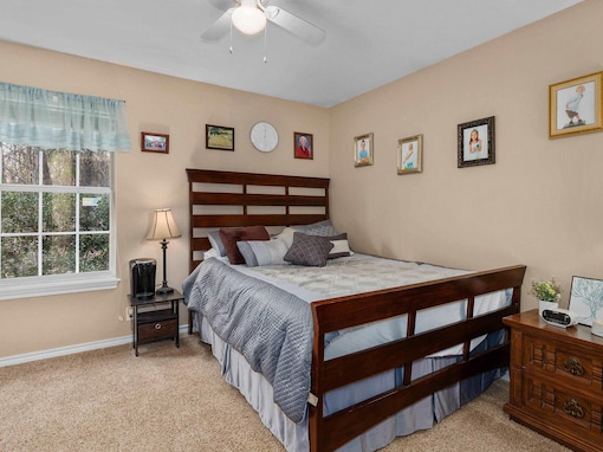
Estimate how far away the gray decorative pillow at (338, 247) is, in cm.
355.5
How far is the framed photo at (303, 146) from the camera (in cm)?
433.6
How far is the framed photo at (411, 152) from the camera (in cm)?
340.2
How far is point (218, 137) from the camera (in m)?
3.777
